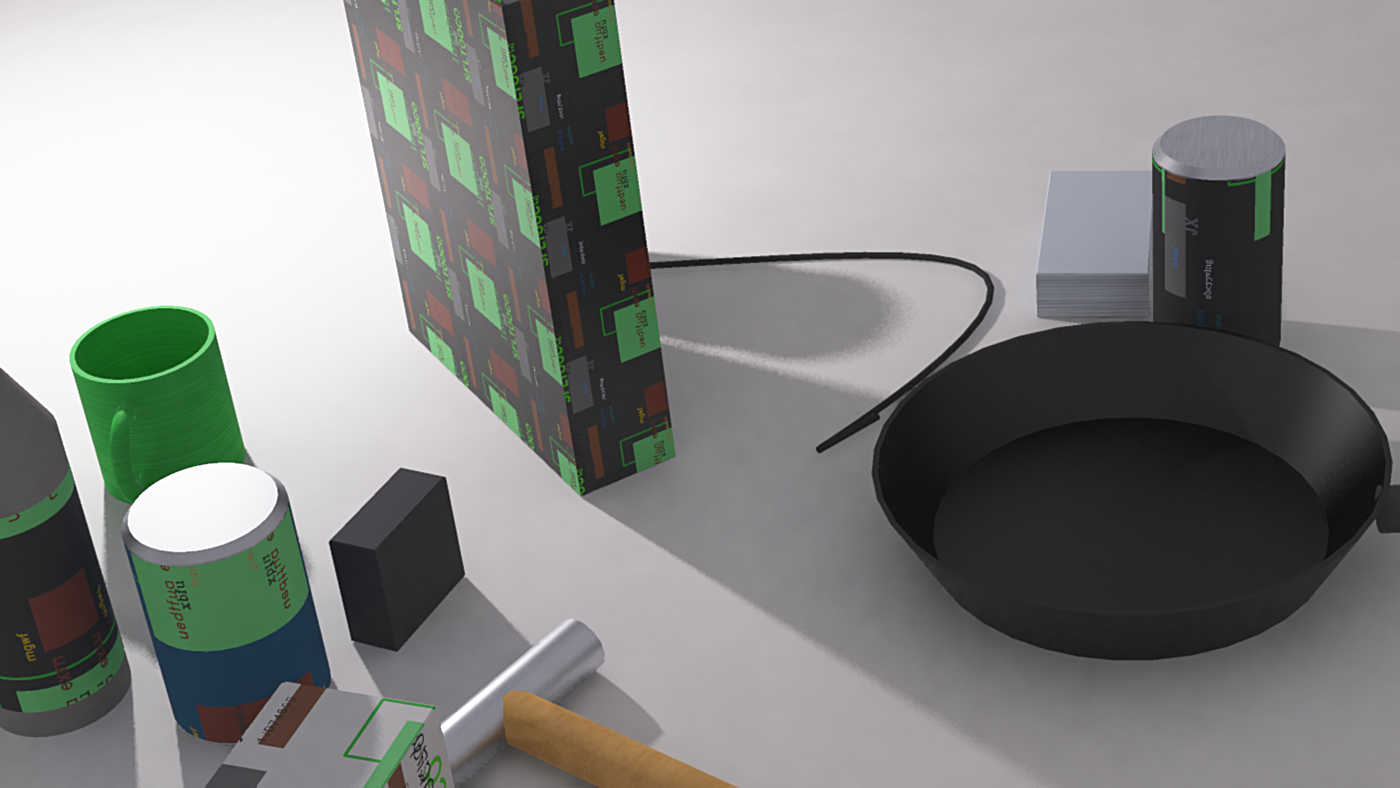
**Judge whether the surface at (410, 783) lies more than 2 m away from the camera. True or false?**
False

**What distance is the mug near (159, 406) from the camera at?**
It's 1.25 m away.

**What is the distance between the camera and the can near (1219, 225)?**
Approximately 1.23 m.

**Which object, the surface at (387, 289) or the surface at (1112, 518), has more distance to the camera?**
The surface at (387, 289) is more distant.

**What's the distance to the surface at (941, 643) from the camera position?**
That's 1.12 m.

**How far would I have to move to get from the mug near (159, 406) to the pan near (1133, 485) in a straight line?**
The distance is about 0.49 m.

**In this picture, how far from the camera is the surface at (372, 103)?**
The surface at (372, 103) sits about 1.32 m away.

